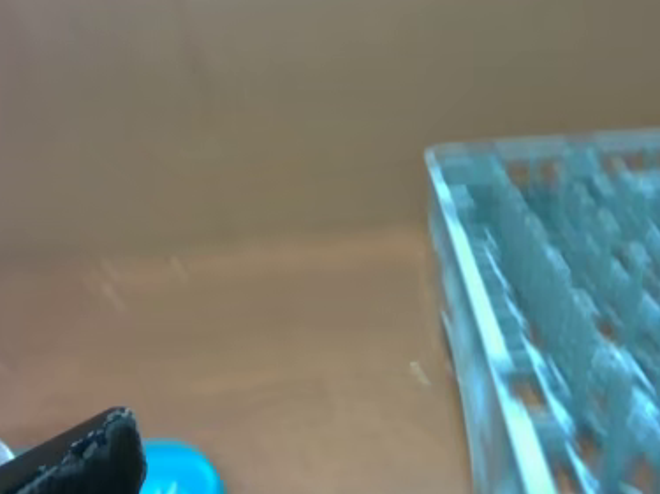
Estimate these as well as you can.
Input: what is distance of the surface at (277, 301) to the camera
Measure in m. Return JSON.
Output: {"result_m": 0.520}
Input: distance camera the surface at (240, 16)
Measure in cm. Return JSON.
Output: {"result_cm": 55.2}
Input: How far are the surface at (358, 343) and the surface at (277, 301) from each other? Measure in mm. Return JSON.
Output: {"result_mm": 103}
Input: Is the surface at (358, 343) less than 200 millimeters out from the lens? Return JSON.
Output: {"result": false}
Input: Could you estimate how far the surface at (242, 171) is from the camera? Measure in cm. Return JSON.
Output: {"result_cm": 62.1}
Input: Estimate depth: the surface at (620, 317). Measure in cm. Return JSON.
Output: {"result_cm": 41.6}
